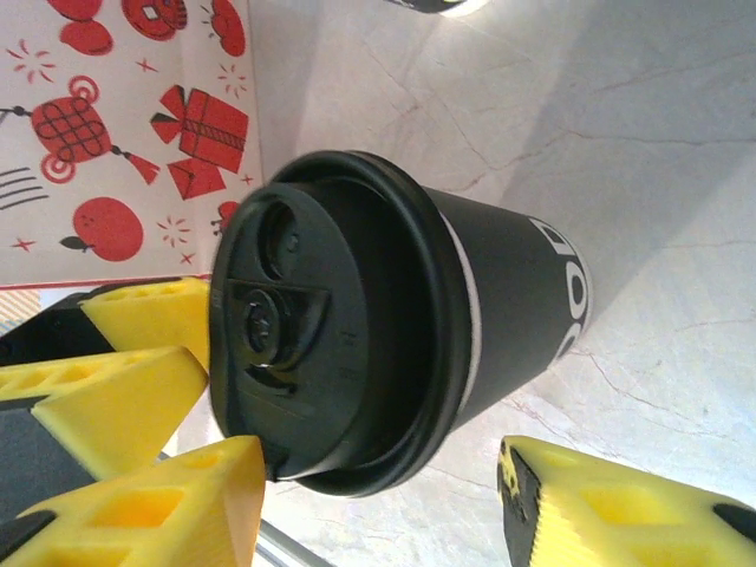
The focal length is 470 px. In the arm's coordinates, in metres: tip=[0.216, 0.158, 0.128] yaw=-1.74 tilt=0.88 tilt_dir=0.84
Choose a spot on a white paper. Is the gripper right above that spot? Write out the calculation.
White paper: pixel (118, 130)
Spot straight below the gripper: (394, 454)
Gap right in the image ≈ -0.243 m
Gap up in the image ≈ 0.125 m
Image right, in the arm's axes = (cos(yaw), sin(yaw)) = (cos(-1.74), sin(-1.74)) = (-0.168, -0.986)
Image up, in the arm's axes = (-sin(yaw), cos(yaw)) = (0.986, -0.168)
Move = gap right * image right + gap up * image up = -0.243 * (-0.168, -0.986) + 0.125 * (0.986, -0.168) = (0.164, 0.219) m
Target = tip + move = (0.216, 0.158) + (0.164, 0.219) = (0.380, 0.377) m
Distance to move = sqrt(0.164^2 + 0.219^2) = 0.274 m
Lined up (within 0.02 m)? 0.274 >= 0.02, so no
